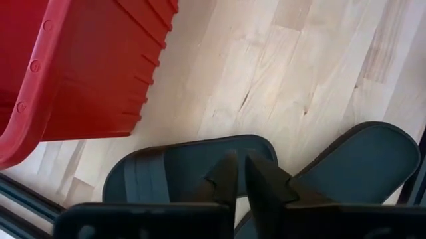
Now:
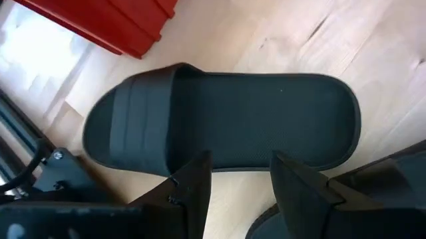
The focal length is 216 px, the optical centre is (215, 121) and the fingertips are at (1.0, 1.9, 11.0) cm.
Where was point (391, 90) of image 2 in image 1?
[294, 132]
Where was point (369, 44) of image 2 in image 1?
[276, 105]
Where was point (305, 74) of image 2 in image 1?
[242, 135]
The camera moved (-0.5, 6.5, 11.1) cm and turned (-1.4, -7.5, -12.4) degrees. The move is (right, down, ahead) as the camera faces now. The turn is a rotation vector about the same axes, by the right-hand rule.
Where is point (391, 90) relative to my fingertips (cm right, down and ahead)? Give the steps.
In image 1: (294, 132)
Lens distortion: small
Corrected for the turn = (294, 132) rotated by (1.4, 7.5, 12.4) degrees = (323, 148)
Parallax in x = 323 - 391 = -68 px
Pixels from centre = 323 - 215 = 108 px
Depth = (focal length * move right - pixels from centre * move ahead) / parallax = (216 * (-0.5) - 108 * 11.1) / (-68) = (-108 - 1198.8) / (-68) = -1306.8 / (-68) = 19.2 cm
Right of the camera ~ 15.9 cm
Down from the camera ~ -2.8 cm
From the fingertips = (right, down, depth) - fingertips = (15.9, -2.8, 19.2) - (1.0, 1.9, 11.0) = (14.9, -4.7, 8.2) cm
Between the fingers? no
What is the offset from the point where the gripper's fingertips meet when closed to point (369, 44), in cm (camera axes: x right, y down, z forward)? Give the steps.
In image 1: (276, 105)
Lens distortion: small
Corrected for the turn = (276, 105) rotated by (1.4, 7.5, 12.4) degrees = (311, 116)
Parallax in y = 116 - 44 = 72 px
Pixels from centre = 116 - 121 = -5 px
Depth = (focal length * move down - pixels from centre * move ahead) / parallax = (216 * 6.5 - (-5) * 11.1) / 72 = (1404 - (-55.5)) / 72 = 1459.5 / 72 = 20.3 cm
Right of the camera ~ 14.7 cm
Down from the camera ~ -7.3 cm
From the fingertips = (right, down, depth) - fingertips = (14.7, -7.3, 20.3) - (1.0, 1.9, 11.0) = (13.7, -9.2, 9.3) cm
Between the fingers? no
